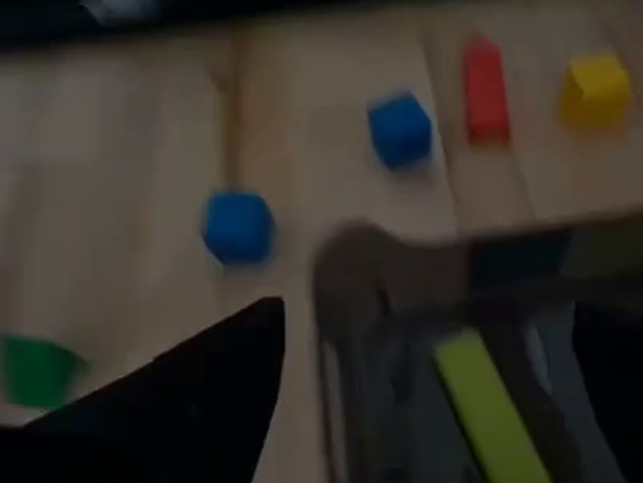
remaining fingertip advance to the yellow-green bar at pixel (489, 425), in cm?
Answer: 8.8cm
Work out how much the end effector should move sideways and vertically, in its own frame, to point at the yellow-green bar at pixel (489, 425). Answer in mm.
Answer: 34mm right; 99mm down
